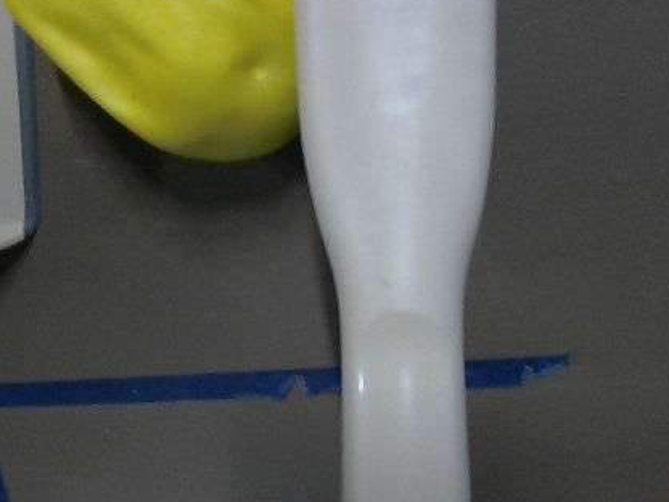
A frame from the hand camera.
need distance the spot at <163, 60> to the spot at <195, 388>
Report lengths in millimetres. Approx. 125 millimetres.
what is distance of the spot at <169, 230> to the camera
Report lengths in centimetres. Approx. 24.1 centimetres.
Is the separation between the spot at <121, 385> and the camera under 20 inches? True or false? True.
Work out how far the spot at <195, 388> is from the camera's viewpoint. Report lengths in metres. Approx. 0.257 metres.
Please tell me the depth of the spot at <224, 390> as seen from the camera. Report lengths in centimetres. Approx. 25.6 centimetres.
